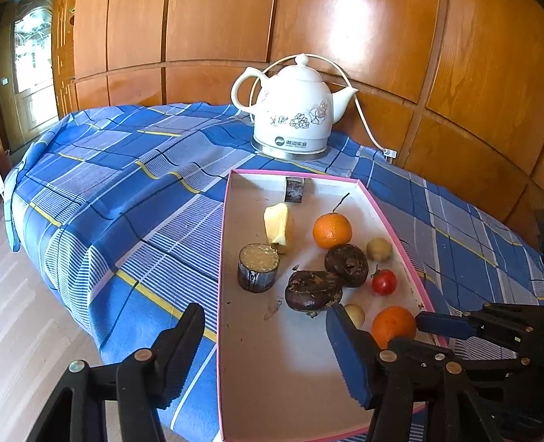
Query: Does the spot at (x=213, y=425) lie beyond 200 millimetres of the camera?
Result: no
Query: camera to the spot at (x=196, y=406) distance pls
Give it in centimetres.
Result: about 13.2 centimetres
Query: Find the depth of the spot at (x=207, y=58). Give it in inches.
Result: about 22.3 inches
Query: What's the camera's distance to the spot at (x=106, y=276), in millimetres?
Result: about 190 millimetres
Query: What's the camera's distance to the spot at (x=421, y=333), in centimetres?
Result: about 17.4 centimetres
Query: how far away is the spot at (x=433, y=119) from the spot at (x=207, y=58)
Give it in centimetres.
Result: about 61.7 centimetres
